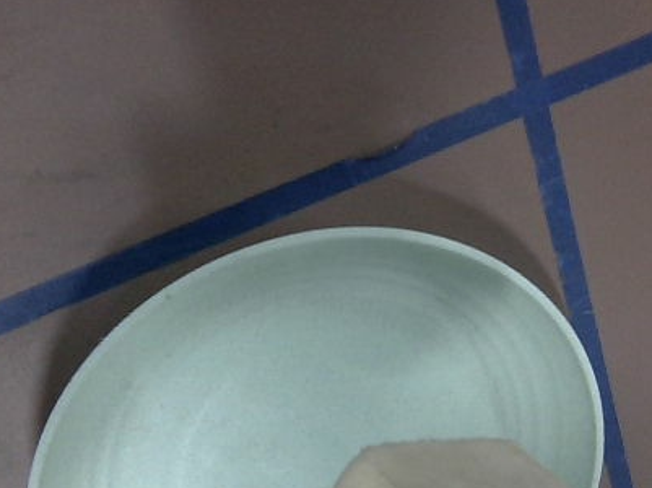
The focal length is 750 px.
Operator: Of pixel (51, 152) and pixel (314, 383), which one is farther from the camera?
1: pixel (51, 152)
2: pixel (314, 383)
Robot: 2
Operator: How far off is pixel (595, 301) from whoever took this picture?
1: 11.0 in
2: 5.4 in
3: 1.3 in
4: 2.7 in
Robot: 1
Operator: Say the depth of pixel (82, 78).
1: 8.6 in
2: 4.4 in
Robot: 1
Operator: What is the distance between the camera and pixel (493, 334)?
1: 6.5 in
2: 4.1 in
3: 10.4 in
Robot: 3
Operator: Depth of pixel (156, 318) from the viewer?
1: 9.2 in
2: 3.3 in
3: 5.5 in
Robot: 1
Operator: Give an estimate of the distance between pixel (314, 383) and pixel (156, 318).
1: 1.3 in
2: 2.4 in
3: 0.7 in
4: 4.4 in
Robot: 2
